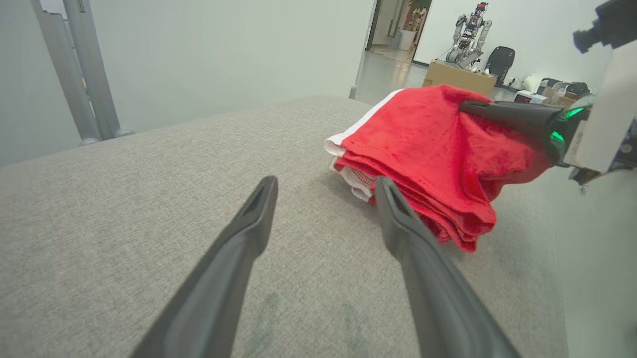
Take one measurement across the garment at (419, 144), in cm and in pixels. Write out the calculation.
Physical size ≈ 14.2 cm
Opposite edges: (376, 105), (495, 212)
Size in pixels = √((495 - 376)² + (212 - 105)²) = 160 px
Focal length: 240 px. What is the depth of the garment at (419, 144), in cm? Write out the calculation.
Distance from the camera = focal length × physical size / size in pixels = 240 × 14.2 / 160 = 21.3 cm
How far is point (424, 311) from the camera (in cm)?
6.0
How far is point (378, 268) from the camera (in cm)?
17.7
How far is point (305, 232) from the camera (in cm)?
19.0
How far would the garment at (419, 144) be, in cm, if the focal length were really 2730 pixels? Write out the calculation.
Distance from the camera = focal length × physical size / size in pixels = 2730 × 14.2 / 160 = 242.3 cm
